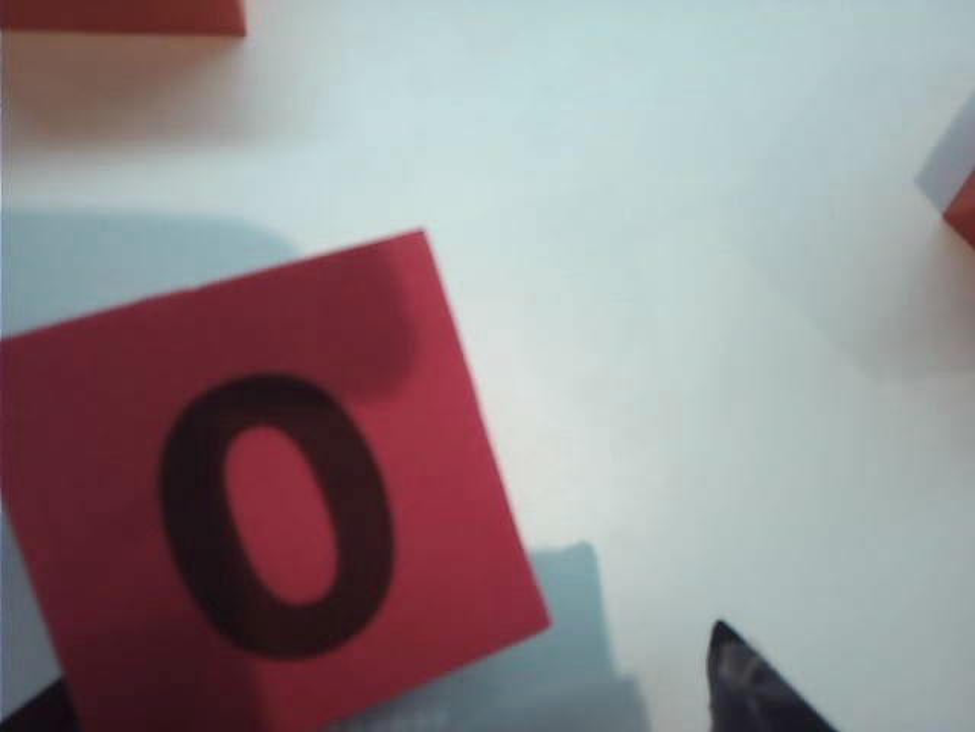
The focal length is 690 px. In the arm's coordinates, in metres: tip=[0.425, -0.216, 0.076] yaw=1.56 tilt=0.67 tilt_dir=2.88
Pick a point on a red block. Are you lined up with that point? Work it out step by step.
Red block: pixel (255, 491)
Going straight down, the gripper lands at: (432, 645)
Offset right in the image ~ -0.022 m
Offset up in the image ~ 0.022 m
Image right, in the arm's axes = (cos(yaw), sin(yaw)) = (cos(1.56), sin(1.56)) = (0.011, 1.000)
Image up, in the arm's axes = (-sin(yaw), cos(yaw)) = (-1.000, 0.011)
Move = offset right * image right + offset up * image up = -0.022 * (0.011, 1.000) + 0.022 * (-1.000, 0.011) = (-0.022, -0.022) m
Goal = tip + move = (0.425, -0.216) + (-0.022, -0.022) = (0.403, -0.238) m
Distance to move = sqrt((-0.022)**2 + (-0.022)**2) = 0.031 m
Lined up (within 0.02 m)? 0.031 >= 0.02, so no
